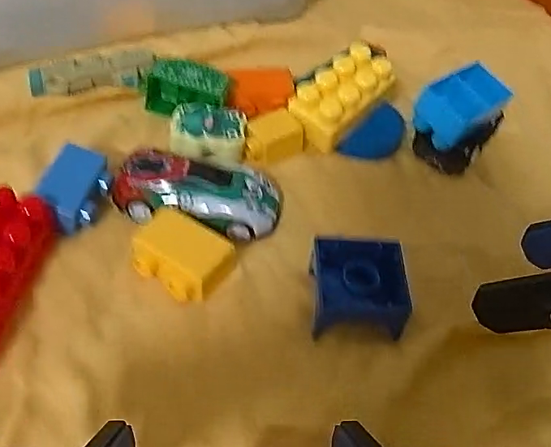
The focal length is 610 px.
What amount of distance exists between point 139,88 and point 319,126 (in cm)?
8.7

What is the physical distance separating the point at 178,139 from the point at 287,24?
0.141 m

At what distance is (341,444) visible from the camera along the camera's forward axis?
120mm

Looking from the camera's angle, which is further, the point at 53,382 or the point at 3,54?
the point at 3,54

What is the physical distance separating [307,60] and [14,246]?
0.612 feet

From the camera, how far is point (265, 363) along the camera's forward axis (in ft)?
0.626

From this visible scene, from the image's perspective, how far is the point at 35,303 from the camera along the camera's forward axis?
193mm

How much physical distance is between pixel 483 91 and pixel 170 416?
0.192m

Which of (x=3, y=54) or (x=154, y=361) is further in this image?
(x=3, y=54)

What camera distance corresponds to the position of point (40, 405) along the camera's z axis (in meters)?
0.169

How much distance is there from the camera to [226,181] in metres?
0.225

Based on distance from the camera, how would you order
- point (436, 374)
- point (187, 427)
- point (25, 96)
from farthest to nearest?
1. point (25, 96)
2. point (436, 374)
3. point (187, 427)

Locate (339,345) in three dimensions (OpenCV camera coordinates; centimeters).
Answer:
(2.2, 4.0, 19.8)

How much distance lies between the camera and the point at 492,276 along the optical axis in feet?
0.751

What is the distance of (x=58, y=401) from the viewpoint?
17.1 centimetres

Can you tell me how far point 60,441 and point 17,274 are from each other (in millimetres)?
58

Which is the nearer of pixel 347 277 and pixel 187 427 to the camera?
pixel 187 427

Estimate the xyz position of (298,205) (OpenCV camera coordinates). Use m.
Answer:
(0.009, -0.007, 0.241)

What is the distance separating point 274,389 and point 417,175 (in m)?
0.125

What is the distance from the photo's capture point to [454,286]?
22.3 centimetres

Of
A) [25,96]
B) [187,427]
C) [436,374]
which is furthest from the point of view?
[25,96]

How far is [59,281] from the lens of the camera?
0.657 feet

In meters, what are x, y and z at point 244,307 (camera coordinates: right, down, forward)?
(-0.010, 0.029, 0.205)
